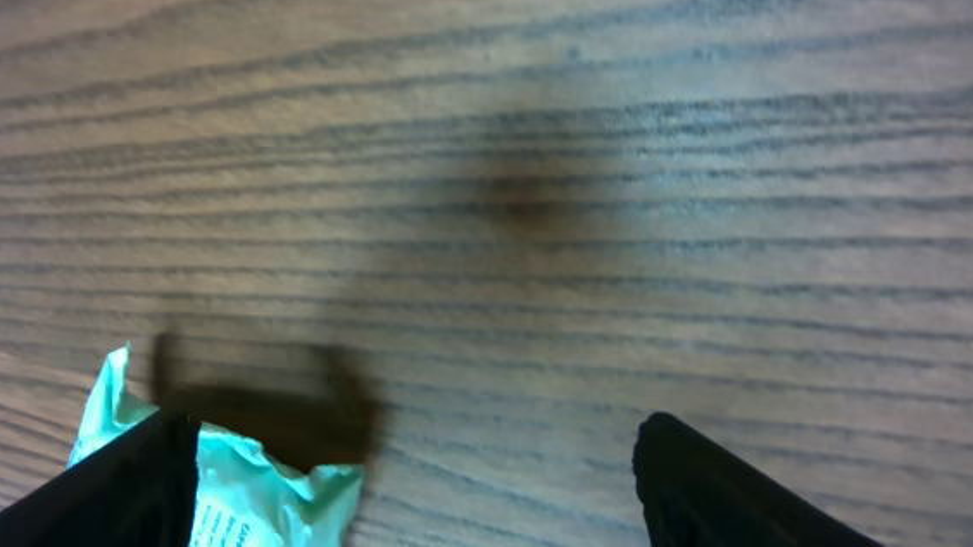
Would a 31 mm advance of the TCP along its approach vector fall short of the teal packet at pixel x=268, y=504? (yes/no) no
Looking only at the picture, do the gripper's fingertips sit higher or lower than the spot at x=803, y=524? higher
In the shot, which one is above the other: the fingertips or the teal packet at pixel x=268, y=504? the fingertips
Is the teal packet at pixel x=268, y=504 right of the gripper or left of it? left
